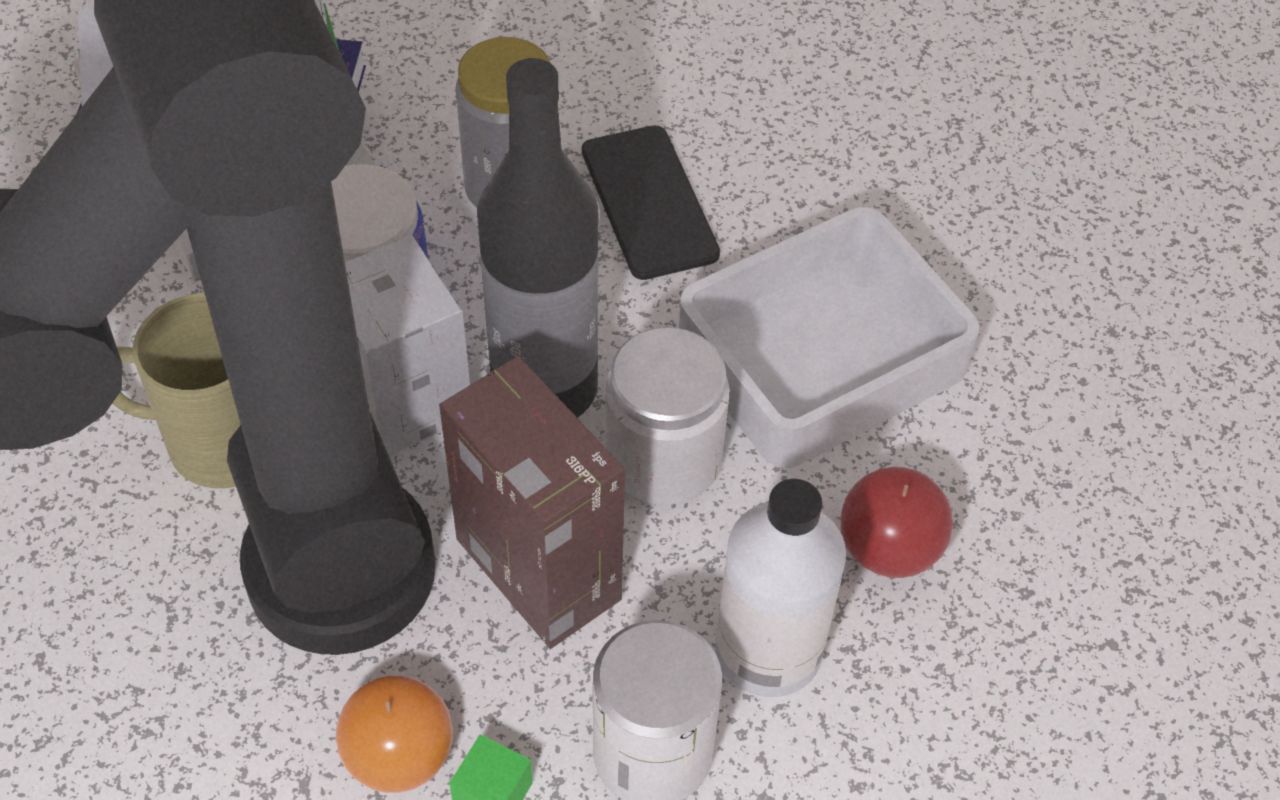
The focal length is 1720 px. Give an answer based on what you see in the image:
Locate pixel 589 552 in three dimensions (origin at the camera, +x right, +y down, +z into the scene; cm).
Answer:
(-3.1, 9.3, 104.4)

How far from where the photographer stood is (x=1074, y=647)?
1.116 metres

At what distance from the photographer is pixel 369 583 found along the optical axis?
1059mm

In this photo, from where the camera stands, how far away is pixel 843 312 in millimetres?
1267

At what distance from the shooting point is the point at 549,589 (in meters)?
1.042

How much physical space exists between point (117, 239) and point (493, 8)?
27.88 inches

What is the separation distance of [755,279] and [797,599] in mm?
330

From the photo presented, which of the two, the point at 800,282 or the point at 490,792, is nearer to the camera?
the point at 490,792

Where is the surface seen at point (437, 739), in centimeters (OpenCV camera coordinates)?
(-12.0, 20.1, 101.6)

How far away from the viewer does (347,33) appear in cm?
143.1

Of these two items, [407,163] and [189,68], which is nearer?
[189,68]

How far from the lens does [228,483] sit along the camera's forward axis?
1168 millimetres

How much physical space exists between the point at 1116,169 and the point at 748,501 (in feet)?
1.430

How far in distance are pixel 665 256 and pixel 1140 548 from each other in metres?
0.402

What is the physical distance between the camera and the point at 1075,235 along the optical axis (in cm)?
132.0

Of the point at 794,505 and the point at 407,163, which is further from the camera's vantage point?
the point at 407,163

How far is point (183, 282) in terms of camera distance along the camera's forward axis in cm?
127.4
